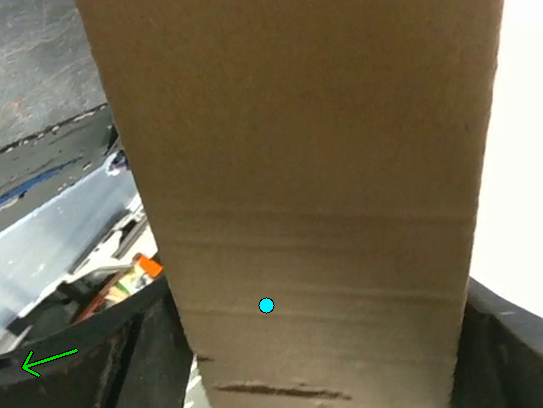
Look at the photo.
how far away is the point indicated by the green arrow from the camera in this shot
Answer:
2.6 inches
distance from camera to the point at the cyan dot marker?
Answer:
3.8 inches
